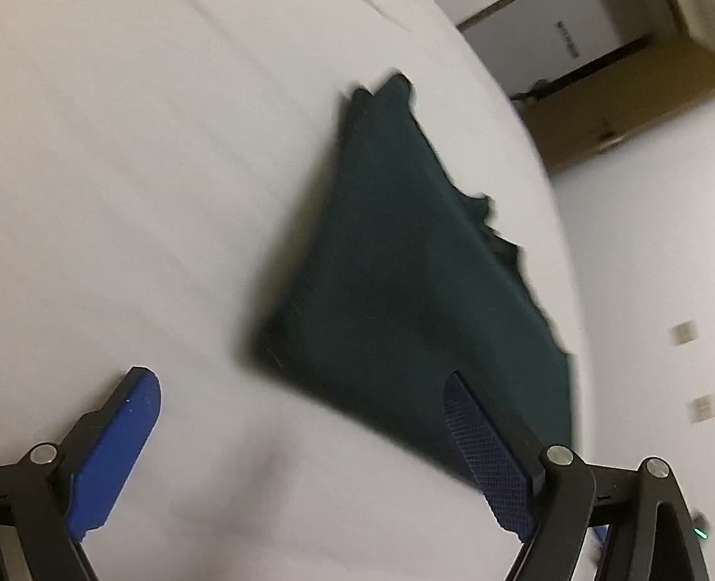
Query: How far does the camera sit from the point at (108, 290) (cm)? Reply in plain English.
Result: Its depth is about 13.3 centimetres.
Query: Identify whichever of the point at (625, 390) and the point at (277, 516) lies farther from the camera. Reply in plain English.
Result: That would be the point at (625, 390).
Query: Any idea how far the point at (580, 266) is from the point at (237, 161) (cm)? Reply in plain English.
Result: ~208.7 centimetres
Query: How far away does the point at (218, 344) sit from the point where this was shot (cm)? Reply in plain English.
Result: Around 16.8 centimetres.
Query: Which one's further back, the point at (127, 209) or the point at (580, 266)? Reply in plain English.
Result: I'd go with the point at (580, 266).
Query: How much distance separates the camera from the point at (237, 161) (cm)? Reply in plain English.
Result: It's roughly 21.0 centimetres from the lens.
